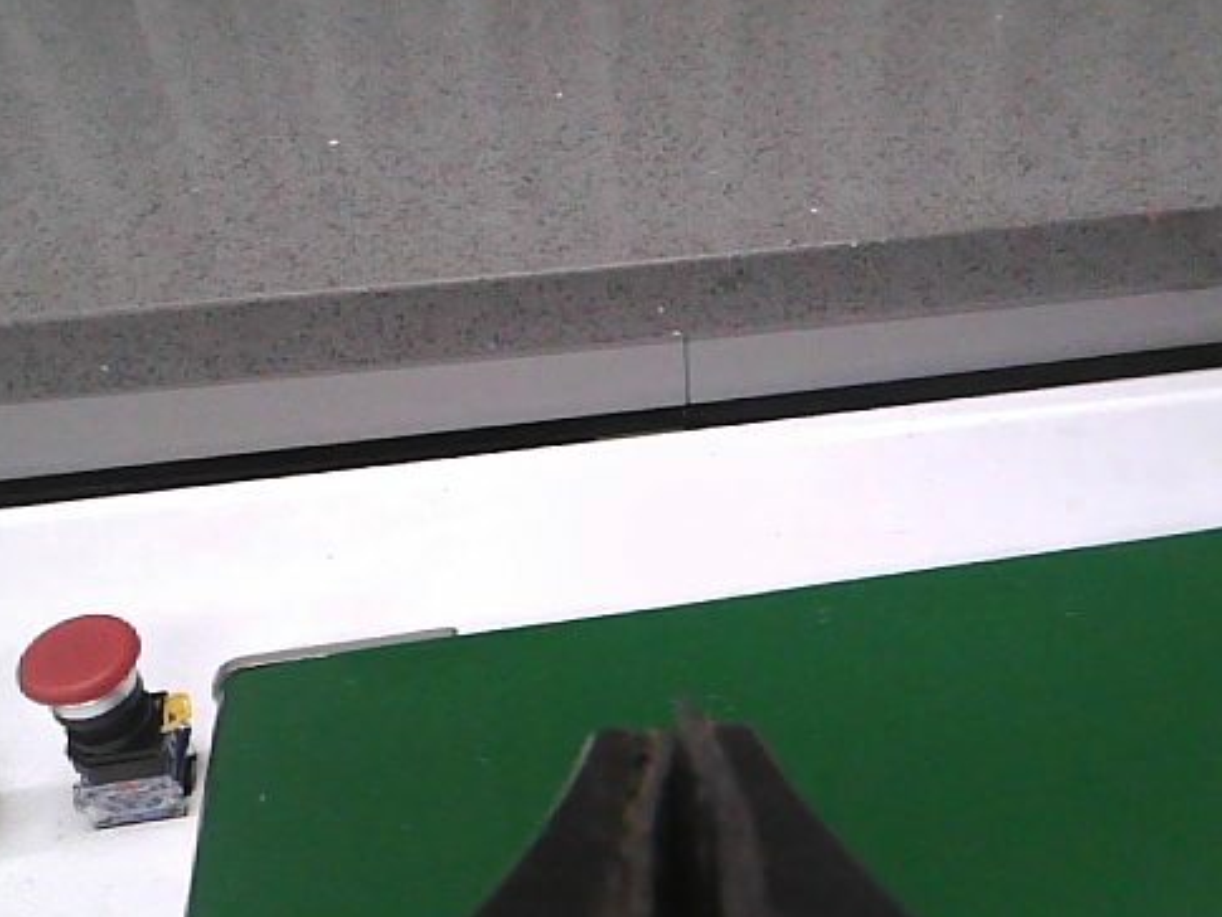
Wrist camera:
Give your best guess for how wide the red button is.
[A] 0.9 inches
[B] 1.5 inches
B

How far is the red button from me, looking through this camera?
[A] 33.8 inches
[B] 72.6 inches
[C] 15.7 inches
C

